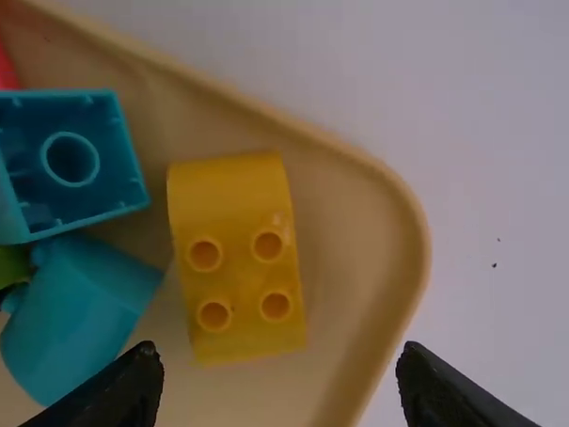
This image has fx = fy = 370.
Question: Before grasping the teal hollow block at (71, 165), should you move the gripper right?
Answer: no

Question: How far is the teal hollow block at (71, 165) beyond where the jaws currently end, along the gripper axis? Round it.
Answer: 2 cm from the fingertips.

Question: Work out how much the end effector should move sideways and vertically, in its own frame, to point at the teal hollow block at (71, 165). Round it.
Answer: You'd move 5 cm to the left and 5 cm up.

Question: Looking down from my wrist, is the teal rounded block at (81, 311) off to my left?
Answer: yes

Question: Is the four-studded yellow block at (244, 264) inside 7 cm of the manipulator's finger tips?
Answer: yes

